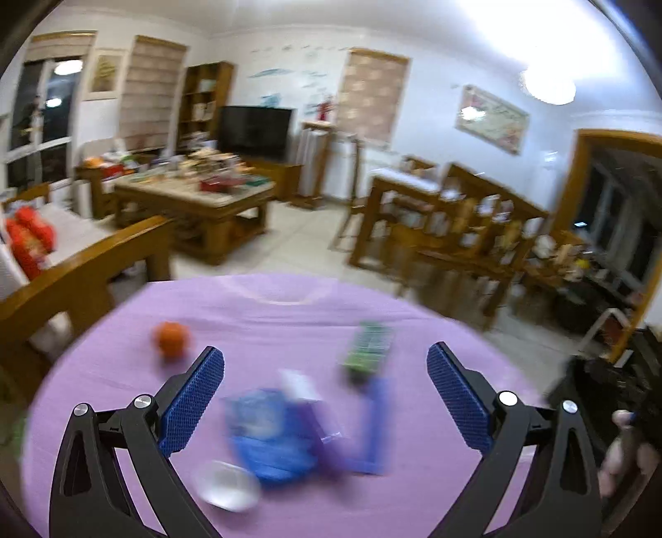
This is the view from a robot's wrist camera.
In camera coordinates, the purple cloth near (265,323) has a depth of 275 mm.
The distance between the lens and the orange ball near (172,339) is 206 mm.
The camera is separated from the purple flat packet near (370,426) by 196 mm.
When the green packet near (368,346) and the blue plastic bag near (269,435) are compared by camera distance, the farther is the green packet.
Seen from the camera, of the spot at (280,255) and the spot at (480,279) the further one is the spot at (480,279).
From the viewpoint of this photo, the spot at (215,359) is 101 mm away.
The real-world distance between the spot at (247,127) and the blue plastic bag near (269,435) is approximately 3719 mm.
